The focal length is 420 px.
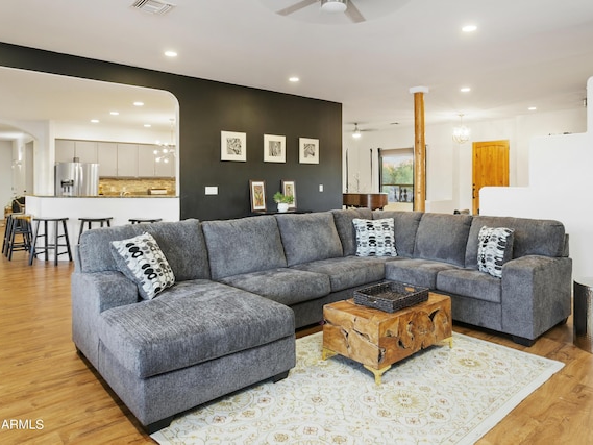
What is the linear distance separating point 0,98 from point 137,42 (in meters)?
3.99

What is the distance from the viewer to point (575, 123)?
8455mm

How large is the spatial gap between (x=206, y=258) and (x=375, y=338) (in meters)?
1.56

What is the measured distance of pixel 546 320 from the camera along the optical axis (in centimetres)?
320

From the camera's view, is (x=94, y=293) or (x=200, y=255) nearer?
(x=94, y=293)

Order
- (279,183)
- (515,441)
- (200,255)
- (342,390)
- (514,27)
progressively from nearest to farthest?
1. (515,441)
2. (342,390)
3. (200,255)
4. (514,27)
5. (279,183)

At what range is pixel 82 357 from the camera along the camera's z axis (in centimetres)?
295

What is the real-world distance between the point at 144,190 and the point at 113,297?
8.99 meters

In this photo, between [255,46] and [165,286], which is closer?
[165,286]

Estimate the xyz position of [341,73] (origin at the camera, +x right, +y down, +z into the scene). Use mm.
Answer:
(592, -1966, 5586)

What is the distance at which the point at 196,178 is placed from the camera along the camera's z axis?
5.98 metres

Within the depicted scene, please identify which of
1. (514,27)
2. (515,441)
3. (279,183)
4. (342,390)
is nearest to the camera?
(515,441)

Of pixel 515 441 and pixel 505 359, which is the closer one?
pixel 515 441

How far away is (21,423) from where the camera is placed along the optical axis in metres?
2.14

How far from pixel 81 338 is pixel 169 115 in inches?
245

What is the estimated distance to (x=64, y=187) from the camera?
25.2 ft

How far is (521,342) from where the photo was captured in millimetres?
3112

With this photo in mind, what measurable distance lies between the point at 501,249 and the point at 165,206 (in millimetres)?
4856

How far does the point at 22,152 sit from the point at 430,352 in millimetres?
12560

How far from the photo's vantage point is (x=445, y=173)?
10653 mm

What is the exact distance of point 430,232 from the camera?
4201 millimetres

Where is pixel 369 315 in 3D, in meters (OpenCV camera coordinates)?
(0.45, 0.57, 2.60)

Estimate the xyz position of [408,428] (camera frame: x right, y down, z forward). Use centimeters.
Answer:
(54, 100, 205)
